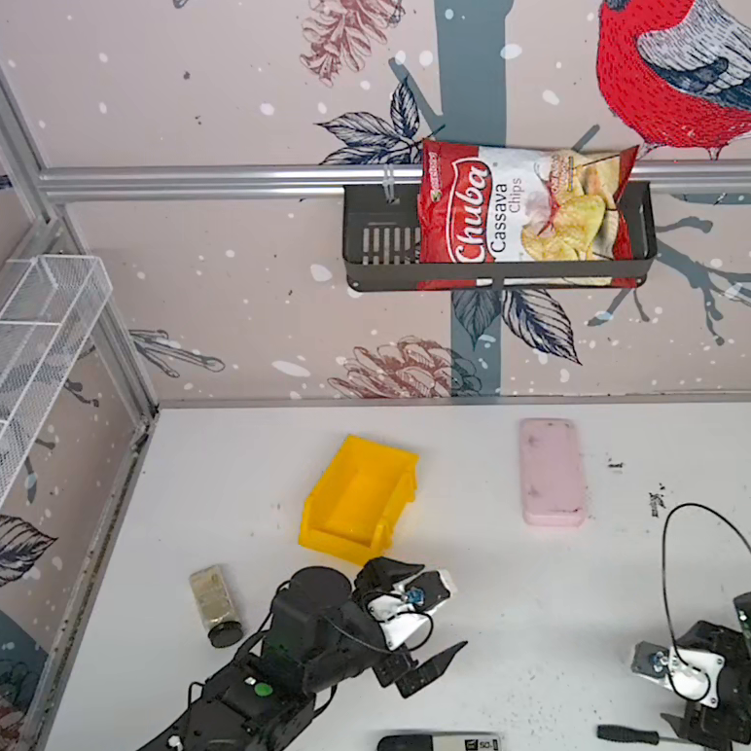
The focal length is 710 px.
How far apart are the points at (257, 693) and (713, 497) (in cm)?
77.3
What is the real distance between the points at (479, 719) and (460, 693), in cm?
4.0
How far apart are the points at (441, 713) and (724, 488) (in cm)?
56.4
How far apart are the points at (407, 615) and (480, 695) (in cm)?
28.3
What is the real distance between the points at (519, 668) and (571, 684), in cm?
6.8
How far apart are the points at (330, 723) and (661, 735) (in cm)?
40.6
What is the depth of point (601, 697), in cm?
89.7
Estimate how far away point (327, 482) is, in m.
1.044
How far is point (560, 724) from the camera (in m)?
0.879
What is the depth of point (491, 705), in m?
0.892
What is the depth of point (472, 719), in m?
0.882
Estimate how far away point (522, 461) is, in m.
1.140
